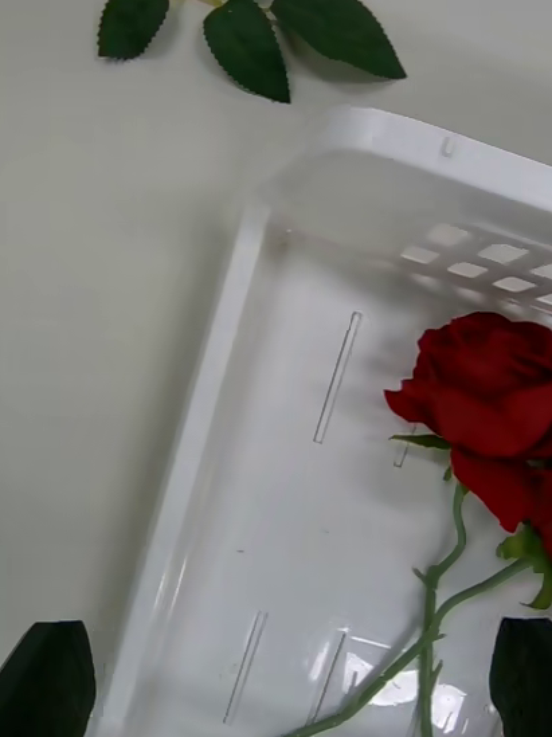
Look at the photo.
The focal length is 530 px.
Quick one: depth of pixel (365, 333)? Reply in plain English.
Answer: The distance from the camera to pixel (365, 333) is 28.2 cm.
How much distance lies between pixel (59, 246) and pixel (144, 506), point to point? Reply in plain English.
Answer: The estimated distance from pixel (144, 506) to pixel (59, 246) is 15.1 cm.
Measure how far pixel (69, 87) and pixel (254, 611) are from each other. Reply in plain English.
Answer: The Euclidean distance from pixel (69, 87) to pixel (254, 611) measures 30.1 cm.
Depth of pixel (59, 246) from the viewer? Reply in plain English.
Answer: In this image, the depth of pixel (59, 246) is roughly 28.5 cm.
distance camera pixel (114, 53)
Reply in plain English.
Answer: The range from the camera to pixel (114, 53) is 27.3 cm.
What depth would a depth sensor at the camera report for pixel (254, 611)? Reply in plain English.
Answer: The depth of pixel (254, 611) is 29.6 cm.
